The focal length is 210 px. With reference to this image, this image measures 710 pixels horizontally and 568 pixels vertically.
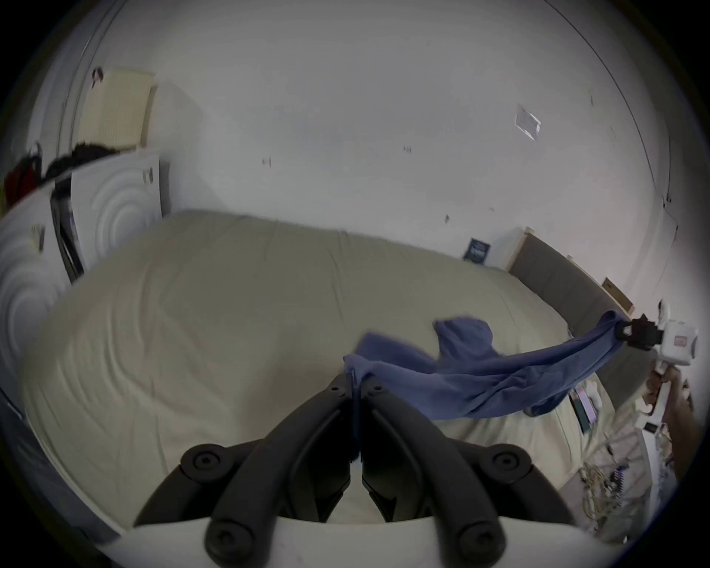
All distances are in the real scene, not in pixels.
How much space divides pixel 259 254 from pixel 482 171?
1171 millimetres

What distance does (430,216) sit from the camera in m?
1.055

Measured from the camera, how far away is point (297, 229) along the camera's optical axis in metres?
0.864

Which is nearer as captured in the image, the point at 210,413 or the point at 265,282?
the point at 210,413

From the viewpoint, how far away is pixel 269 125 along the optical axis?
2.440 ft

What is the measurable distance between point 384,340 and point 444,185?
36.11 inches

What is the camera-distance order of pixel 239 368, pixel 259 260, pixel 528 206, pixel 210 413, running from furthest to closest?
pixel 528 206 → pixel 259 260 → pixel 239 368 → pixel 210 413

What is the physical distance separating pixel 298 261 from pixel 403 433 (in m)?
0.629

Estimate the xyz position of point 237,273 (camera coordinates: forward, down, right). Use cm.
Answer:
(51.1, -3.2, -31.8)

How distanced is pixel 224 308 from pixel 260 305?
0.268ft

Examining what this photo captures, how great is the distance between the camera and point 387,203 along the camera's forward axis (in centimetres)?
100.6

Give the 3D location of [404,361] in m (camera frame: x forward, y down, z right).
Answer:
(0.408, 0.157, 0.102)

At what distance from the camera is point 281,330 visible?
40.1 centimetres

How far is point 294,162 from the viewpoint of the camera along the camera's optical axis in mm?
860

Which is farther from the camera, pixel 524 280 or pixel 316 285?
pixel 524 280

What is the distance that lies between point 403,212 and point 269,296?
0.829 meters

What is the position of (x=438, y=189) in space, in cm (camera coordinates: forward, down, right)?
(97.2, -49.8, 43.3)

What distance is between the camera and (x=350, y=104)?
723 millimetres

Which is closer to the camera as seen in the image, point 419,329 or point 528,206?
point 419,329

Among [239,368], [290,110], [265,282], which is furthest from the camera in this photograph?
[290,110]

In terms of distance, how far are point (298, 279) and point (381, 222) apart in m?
0.657

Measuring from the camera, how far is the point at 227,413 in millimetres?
237

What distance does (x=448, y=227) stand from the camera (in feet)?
3.590
